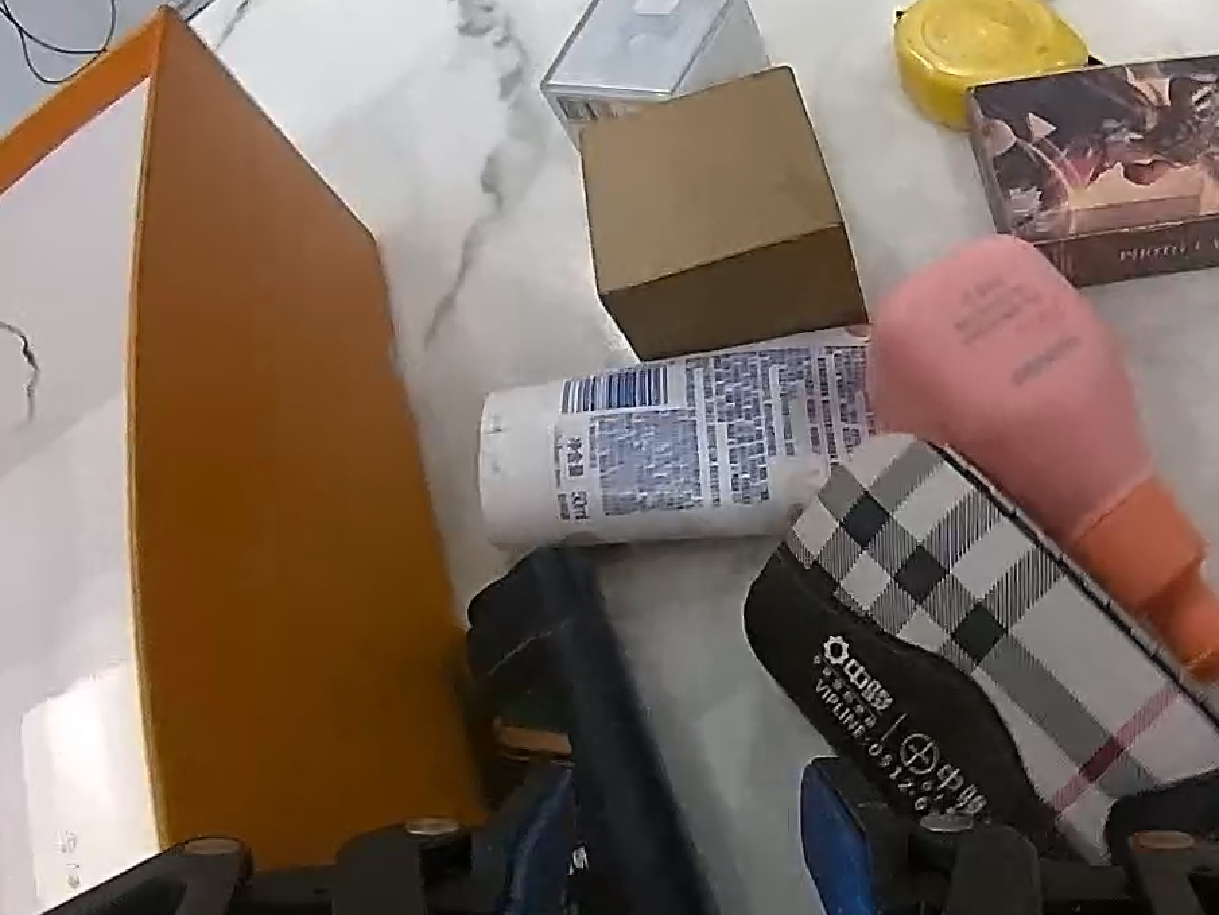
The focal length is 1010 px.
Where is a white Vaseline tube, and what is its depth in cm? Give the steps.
Position in the image: (714, 445)
Opposite edges: (662, 361), (694, 538)
Size in the image = sqrt((694 - 662)**2 + (538 - 361)**2) = 180 px
Actual size ~ 4.2 cm
Distance from the camera = focal length * actual size / size in the image = 1010 * 4.2 / 180 = 23.6 cm
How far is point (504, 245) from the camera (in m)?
0.295
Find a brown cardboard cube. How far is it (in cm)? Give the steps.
Position in the image: (714, 202)
Opposite edges: (593, 254), (833, 190)
Size in the image = sqrt((833 - 593)**2 + (254 - 190)**2) = 248 px
Actual size ~ 5.6 cm
Distance from the camera = focal length * actual size / size in the image = 1010 * 5.6 / 248 = 22.8 cm
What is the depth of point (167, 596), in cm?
14.0
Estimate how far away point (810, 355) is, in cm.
23.1
